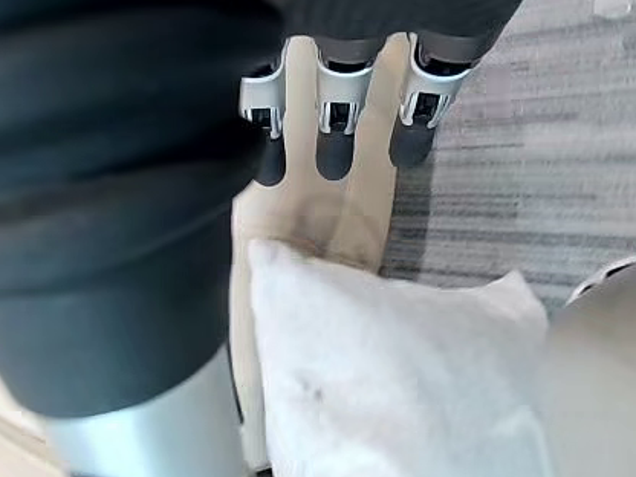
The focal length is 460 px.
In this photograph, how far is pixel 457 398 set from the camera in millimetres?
371

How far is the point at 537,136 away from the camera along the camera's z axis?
0.592 m

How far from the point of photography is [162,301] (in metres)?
0.061

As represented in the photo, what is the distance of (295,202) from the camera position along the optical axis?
44.4cm

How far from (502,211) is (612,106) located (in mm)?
176

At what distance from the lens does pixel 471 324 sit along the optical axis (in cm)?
41.2

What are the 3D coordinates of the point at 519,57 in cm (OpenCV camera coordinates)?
(26.9, -24.2, 61.2)

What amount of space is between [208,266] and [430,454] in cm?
32.6

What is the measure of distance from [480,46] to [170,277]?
9.8 centimetres

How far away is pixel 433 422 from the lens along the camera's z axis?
349 millimetres

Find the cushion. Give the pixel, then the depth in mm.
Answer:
(407, 422), 339 mm

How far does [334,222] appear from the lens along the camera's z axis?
492 millimetres

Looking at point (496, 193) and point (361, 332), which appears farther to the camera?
point (496, 193)

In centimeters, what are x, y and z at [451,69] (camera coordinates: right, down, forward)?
(3.9, -4.9, 13.2)

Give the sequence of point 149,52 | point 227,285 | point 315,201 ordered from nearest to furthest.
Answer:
point 149,52
point 227,285
point 315,201

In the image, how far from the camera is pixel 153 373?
6.3 cm

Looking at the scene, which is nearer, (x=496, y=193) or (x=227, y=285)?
(x=227, y=285)

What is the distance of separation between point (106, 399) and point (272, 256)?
304 millimetres
